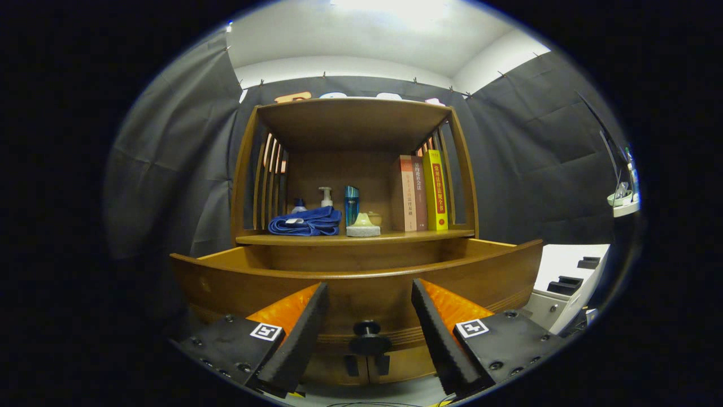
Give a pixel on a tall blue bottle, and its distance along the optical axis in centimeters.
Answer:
(351, 204), 67.7 centimeters

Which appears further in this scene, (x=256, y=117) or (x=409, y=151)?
(x=409, y=151)

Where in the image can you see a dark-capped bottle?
(299, 204)

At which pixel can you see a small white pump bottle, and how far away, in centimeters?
(326, 196), 69.8 centimeters

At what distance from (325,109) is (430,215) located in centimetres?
47.7

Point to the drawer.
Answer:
(361, 288)

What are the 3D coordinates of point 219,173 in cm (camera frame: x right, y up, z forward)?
(-92.7, 26.7, 86.8)

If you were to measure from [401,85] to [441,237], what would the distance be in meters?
1.490

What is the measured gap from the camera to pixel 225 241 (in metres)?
0.846

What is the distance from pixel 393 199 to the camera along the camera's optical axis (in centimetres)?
68.8

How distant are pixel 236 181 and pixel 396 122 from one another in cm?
50.0

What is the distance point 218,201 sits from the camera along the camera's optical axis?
84.7 centimetres

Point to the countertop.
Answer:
(356, 238)

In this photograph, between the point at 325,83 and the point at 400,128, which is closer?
the point at 400,128

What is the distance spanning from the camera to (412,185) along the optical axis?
22.74 inches

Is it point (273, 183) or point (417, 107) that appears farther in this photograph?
point (273, 183)

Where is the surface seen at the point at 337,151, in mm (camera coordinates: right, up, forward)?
(-126, 293, 749)

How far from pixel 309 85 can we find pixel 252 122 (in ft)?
3.705

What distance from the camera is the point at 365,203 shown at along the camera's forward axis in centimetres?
74.0

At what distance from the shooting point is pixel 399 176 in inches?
23.99

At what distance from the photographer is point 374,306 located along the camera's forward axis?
0.508 ft

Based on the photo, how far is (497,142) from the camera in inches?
41.76
